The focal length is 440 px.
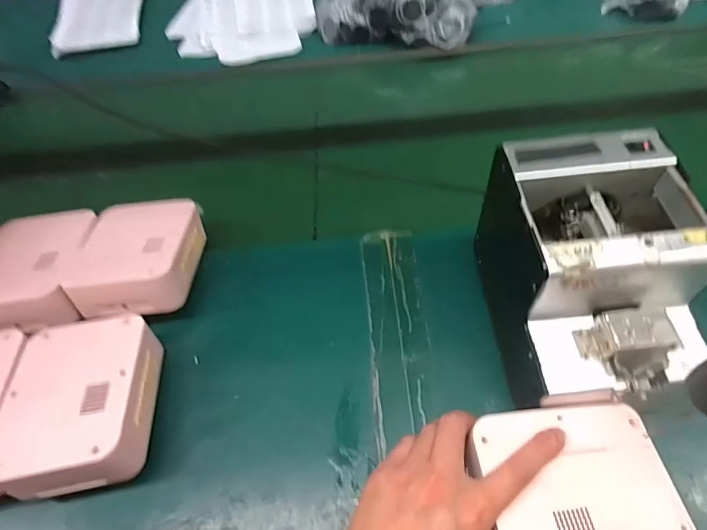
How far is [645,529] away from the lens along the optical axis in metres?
0.27

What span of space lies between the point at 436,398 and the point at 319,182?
336mm

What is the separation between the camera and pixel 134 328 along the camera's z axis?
391 millimetres

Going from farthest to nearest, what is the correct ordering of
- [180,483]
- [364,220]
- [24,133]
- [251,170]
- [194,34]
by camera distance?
[194,34] → [24,133] → [364,220] → [251,170] → [180,483]

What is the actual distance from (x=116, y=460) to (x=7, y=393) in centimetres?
10.8

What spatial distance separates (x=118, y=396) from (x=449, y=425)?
251mm

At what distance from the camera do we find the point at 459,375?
0.39m

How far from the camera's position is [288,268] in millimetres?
557

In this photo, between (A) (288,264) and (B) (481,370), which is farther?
(A) (288,264)

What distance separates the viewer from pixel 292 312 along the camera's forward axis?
1.789 feet

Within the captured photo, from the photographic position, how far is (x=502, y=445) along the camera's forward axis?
0.993ft

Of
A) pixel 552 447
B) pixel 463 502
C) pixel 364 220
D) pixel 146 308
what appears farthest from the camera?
pixel 364 220

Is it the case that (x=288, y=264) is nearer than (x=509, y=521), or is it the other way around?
(x=509, y=521)

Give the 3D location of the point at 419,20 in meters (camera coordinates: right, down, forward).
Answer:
(0.106, -0.388, 0.696)

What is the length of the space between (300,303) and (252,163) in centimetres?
18.2

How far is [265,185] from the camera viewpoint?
1.829 ft

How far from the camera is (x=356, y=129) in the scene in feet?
2.05

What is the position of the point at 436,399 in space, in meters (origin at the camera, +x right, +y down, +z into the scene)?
(0.072, 0.116, 0.381)

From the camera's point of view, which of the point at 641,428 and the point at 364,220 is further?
the point at 364,220

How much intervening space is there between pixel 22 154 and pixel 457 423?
2.628ft

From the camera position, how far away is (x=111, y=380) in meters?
0.36

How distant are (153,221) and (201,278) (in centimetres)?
7.3

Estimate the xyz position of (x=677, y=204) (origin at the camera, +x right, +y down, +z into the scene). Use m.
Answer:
(0.236, -0.044, 0.310)
